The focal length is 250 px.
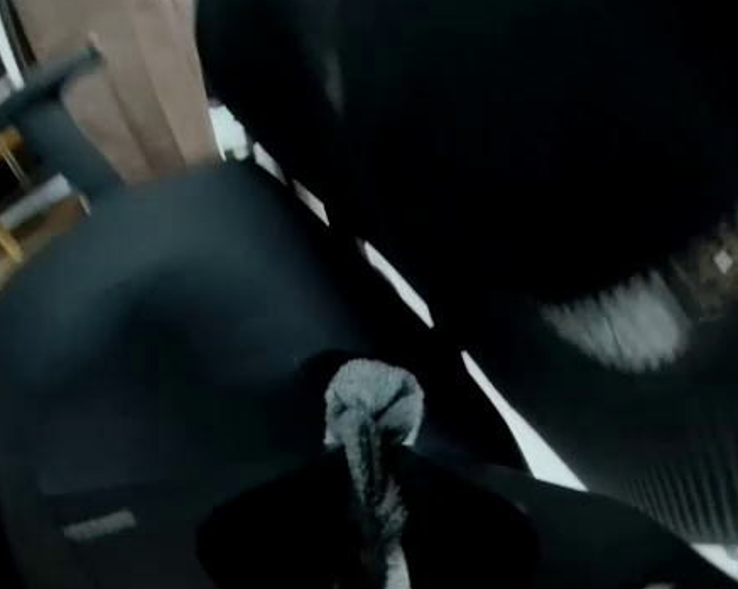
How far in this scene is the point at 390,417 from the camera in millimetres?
106

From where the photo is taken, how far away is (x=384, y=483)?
93 mm

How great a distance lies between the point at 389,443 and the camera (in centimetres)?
10.2

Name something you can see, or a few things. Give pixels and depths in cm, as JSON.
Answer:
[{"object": "grey-white terry cloth", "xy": [375, 389], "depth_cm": 11.1}]

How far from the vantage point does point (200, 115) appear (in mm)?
578
